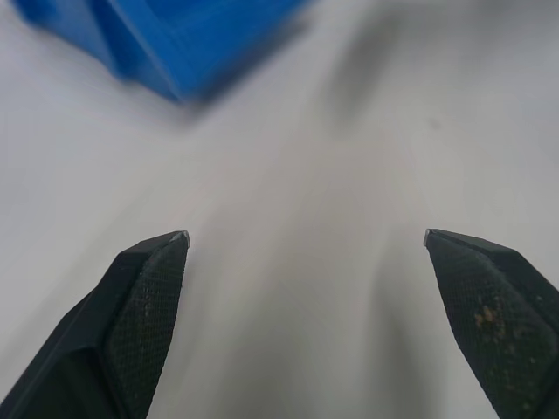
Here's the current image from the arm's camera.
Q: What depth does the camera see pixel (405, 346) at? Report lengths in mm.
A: It's about 118mm away.
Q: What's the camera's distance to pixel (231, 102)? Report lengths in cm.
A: It's 19.0cm away.
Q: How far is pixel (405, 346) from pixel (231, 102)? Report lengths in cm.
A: 14.6cm or so.
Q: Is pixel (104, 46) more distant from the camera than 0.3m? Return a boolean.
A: false
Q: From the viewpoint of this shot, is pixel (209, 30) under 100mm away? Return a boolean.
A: false
